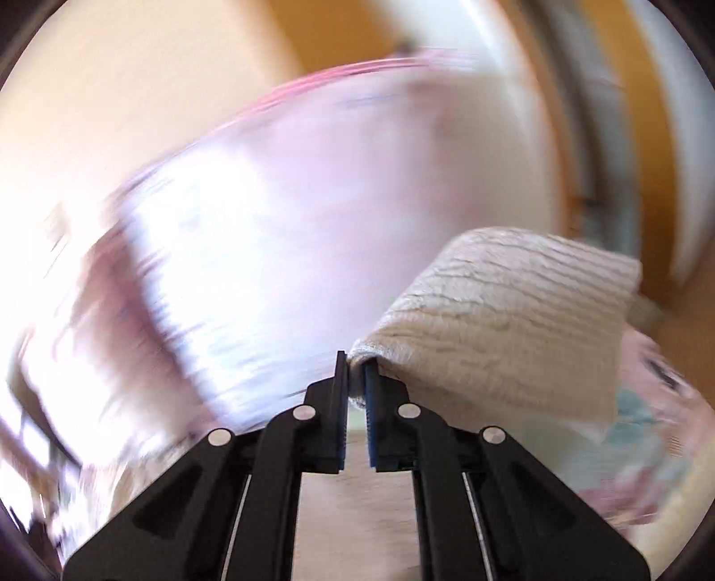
Which lies at a shorter distance from the camera: the pillow near (291,223) or point (407,370)? Format: JSON Answer: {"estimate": "point (407,370)"}
Would point (428,230) be more than 0.2 meters from the camera in this shot? Format: JSON Answer: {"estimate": true}
Give the depth of point (315,192) relative to the camera. I need it in metres. Roughly is fine. Format: JSON Answer: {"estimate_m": 0.24}
Point (378,288) is how far from the camera, in metres? Roughly is fine. Format: JSON Answer: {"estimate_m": 0.26}
Quick one: depth of point (263,207), in metres? Roughly is fine. Format: JSON Answer: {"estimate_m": 0.25}
Check: point (416,268) nearer than 0.1 meters to camera? Format: JSON Answer: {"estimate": false}
